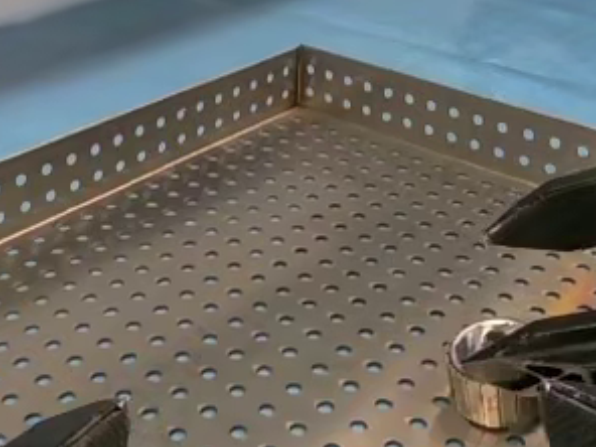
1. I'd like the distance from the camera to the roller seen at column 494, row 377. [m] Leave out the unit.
0.262
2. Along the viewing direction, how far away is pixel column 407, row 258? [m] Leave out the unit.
0.352
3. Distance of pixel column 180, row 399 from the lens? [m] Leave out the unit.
0.271
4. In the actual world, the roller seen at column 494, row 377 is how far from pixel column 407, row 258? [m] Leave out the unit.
0.098
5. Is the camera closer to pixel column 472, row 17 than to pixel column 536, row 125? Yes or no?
No.
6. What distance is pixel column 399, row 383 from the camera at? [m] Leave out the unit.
0.283
